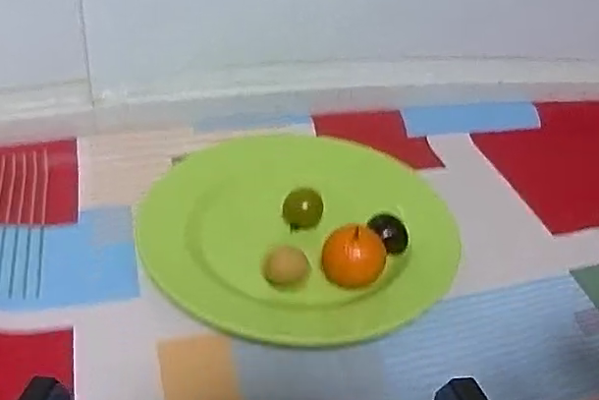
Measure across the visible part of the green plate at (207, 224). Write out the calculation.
Actual size ≈ 21.7 cm
Opposite edges: (136, 240), (459, 240)
Size in the image = 459 − 136 = 323 px
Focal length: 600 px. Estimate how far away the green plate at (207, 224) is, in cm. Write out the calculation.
Distance from the camera = focal length × actual size / size in the image = 600 × 21.7 / 323 = 40.3 cm
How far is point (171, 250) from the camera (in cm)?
38.7
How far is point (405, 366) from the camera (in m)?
0.33
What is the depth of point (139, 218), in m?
0.41
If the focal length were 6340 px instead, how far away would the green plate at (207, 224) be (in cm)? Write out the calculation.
Distance from the camera = focal length × actual size / size in the image = 6340 × 21.7 / 323 = 425.9 cm
